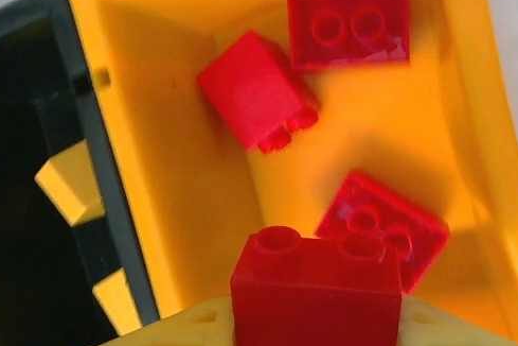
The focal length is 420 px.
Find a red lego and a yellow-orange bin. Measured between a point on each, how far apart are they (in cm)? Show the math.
Red lego: at (318, 303), depth ≈ 7.5 cm
Yellow-orange bin: at (424, 123), depth ≈ 18.1 cm
Gap across the image ≈ 6.6 cm
Depth gap = 18.1 − 7.5 = 10.6 cm
Straight-line distance = √(gap across the image² + depth gap²) = √(6.6² + 10.6²) = 12.5 cm
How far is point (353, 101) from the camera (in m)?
0.188
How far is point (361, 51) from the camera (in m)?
0.165
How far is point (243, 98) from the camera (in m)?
0.168
